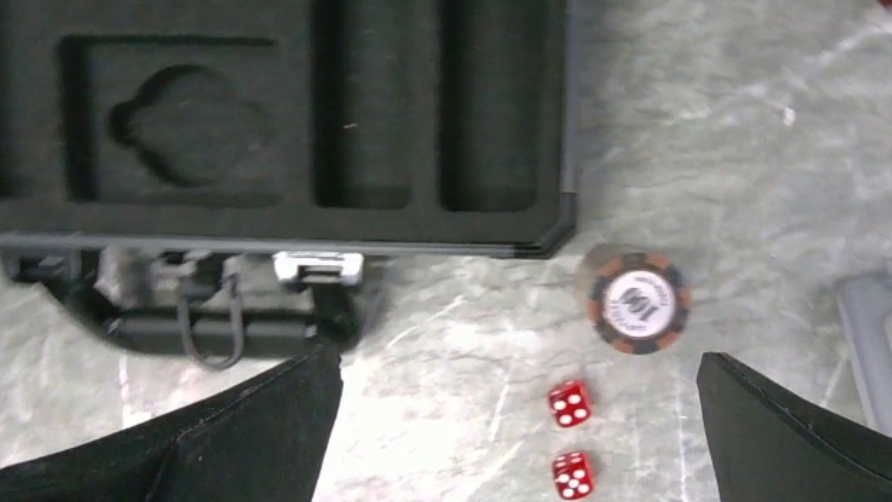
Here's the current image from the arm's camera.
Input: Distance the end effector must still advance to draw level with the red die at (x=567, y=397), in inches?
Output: Around 2.7 inches
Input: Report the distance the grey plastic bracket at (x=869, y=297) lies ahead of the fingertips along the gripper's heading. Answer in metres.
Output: Around 0.108 metres
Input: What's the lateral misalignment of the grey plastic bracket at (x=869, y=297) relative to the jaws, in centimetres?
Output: 16.7 centimetres right
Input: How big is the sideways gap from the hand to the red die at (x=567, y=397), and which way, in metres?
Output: 0.019 metres right
